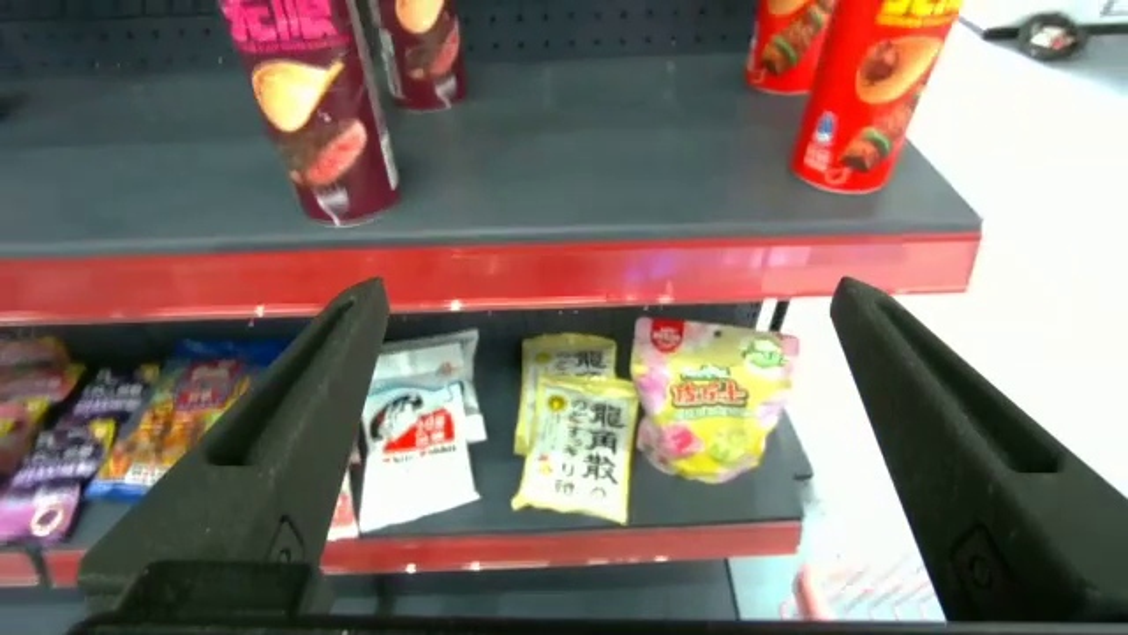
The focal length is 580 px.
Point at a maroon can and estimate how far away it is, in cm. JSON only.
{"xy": [326, 106], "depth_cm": 31.5}
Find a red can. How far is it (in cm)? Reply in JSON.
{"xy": [875, 97], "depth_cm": 34.1}
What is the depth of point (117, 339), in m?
0.83
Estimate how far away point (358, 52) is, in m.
0.32
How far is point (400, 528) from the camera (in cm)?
66.0
